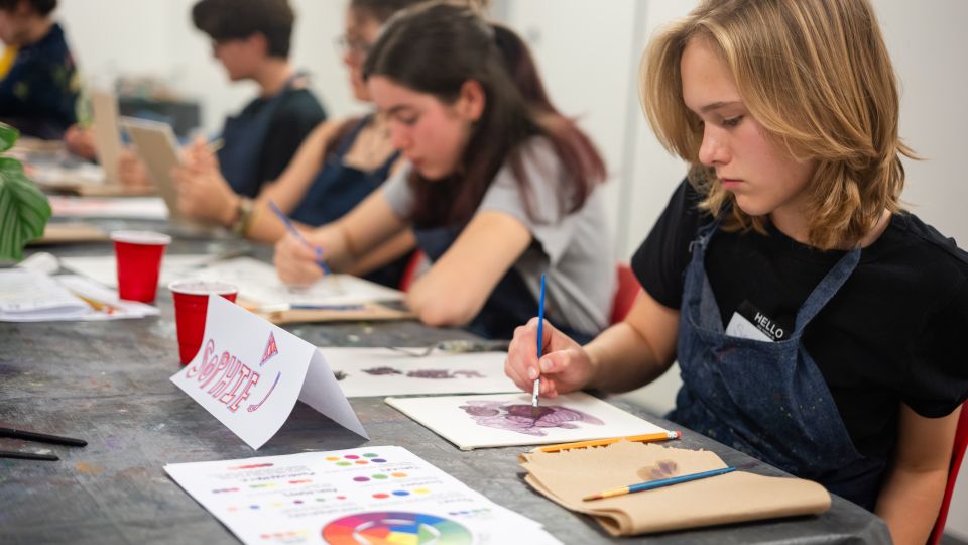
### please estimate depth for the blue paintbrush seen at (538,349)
148.8 cm

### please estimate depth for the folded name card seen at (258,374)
137.0 cm

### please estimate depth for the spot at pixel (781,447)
151.0 cm

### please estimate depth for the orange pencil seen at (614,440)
135.8 cm

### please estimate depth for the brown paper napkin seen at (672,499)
119.8 cm

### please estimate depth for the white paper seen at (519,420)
141.2 cm

